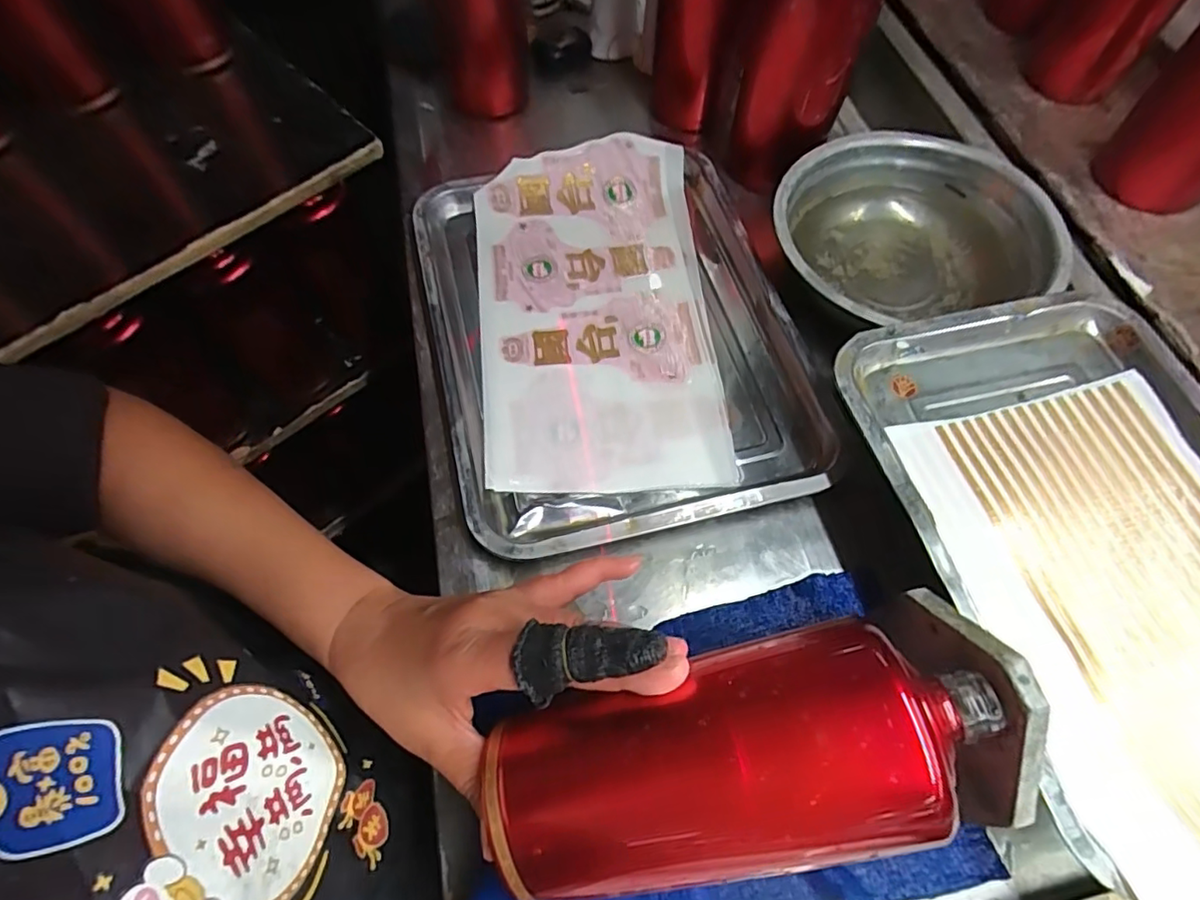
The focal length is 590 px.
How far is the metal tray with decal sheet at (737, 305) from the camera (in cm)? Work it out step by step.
Edge pixels: (484, 176), (567, 554)
Real size ~ 29.0 cm
Size in the image = sqrt((567 - 484)**2 + (554 - 176)**2) = 387 px
Distance from the camera = focal length * real size / size in the image = 590 * 29.0 / 387 = 44.2 cm
